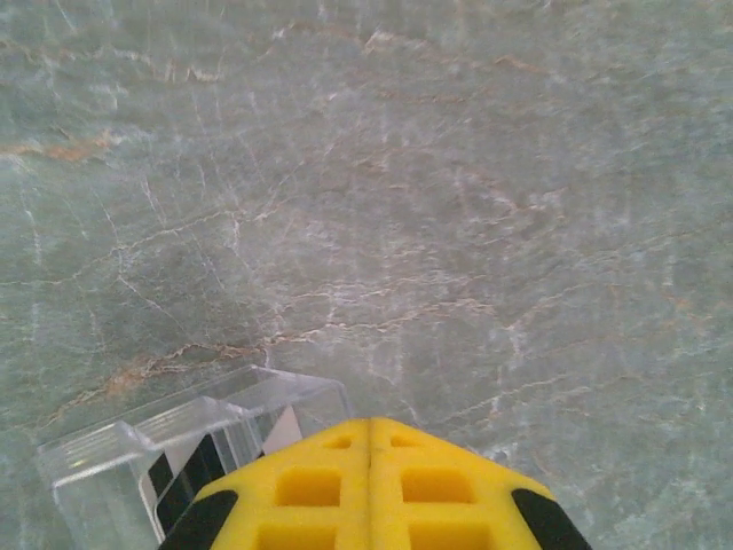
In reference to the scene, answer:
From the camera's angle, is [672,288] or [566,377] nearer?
[566,377]

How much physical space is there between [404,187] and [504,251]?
0.075 metres

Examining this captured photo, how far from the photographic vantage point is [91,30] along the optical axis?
0.189 meters

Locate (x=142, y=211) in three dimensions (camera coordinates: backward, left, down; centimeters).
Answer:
(-19.7, 10.1, -2.6)

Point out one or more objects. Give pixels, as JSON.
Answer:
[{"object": "clear slotted stand", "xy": [195, 435]}]

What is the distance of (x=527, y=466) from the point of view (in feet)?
0.904

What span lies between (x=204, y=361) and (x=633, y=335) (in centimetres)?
28.1

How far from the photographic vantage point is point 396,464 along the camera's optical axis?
71 mm

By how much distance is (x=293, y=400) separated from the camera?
215 mm

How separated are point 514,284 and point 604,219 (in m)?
0.087

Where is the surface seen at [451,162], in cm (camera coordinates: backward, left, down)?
(-25.6, -4.6, -6.2)

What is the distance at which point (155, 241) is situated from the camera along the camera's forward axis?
19.8 centimetres

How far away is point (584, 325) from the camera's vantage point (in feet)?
0.962

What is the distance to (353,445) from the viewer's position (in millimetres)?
79

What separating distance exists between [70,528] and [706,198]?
0.445 m

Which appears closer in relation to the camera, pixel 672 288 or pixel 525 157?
pixel 525 157

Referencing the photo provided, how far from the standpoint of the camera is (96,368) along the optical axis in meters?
0.190

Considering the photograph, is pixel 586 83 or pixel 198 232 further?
pixel 586 83
